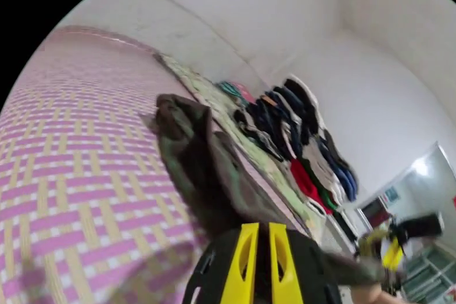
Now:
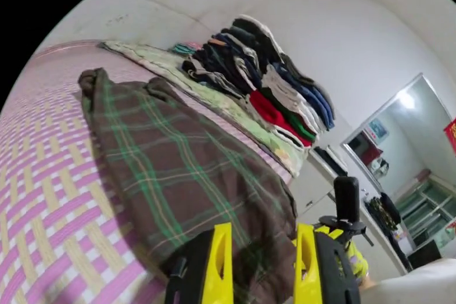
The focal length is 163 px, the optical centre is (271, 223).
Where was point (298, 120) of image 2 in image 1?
[328, 195]
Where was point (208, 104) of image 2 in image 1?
[256, 165]
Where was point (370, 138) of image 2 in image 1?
[382, 202]
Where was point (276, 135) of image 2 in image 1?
[308, 206]
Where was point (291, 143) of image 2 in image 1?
[317, 212]
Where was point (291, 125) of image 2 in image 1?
[321, 198]
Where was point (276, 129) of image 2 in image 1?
[309, 201]
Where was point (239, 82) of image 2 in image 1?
[281, 145]
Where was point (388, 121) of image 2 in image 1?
[401, 187]
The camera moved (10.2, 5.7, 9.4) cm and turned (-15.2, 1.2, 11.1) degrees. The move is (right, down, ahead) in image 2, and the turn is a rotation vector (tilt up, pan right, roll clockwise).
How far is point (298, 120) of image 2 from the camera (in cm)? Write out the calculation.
Same point in image 1: (328, 195)
Lens distortion: too large to triangulate
Estimated depth ≈ 62.5 cm
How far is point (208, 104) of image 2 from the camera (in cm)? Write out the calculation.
Same point in image 1: (256, 165)
Lens distortion: too large to triangulate
Estimated depth ≈ 52.4 cm
